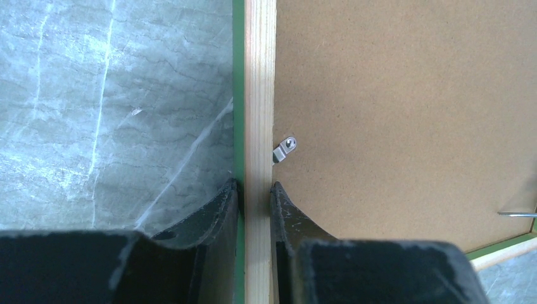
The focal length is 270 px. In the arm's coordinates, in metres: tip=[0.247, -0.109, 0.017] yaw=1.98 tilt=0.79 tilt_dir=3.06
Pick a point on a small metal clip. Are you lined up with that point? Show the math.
Small metal clip: pixel (285, 147)
Where the gripper would land, going straight down: (256, 185)
Offset right in the picture ≈ 0.015 m
Offset up in the picture ≈ 0.021 m
Picture right, in the arm's axes = (cos(yaw), sin(yaw)) = (cos(1.98), sin(1.98)) = (-0.398, 0.917)
Picture up, in the arm's axes = (-sin(yaw), cos(yaw)) = (-0.917, -0.398)
Move = offset right × picture right + offset up × picture up = 0.015 × (-0.398, 0.917) + 0.021 × (-0.917, -0.398) = (-0.025, 0.005) m
New position = tip + move = (0.247, -0.109) + (-0.025, 0.005) = (0.222, -0.104) m
Distance to move = √((-0.025)² + 0.005²) = 0.025 m
Lined up (within 0.02 m)? 0.025 ≥ 0.02, so no
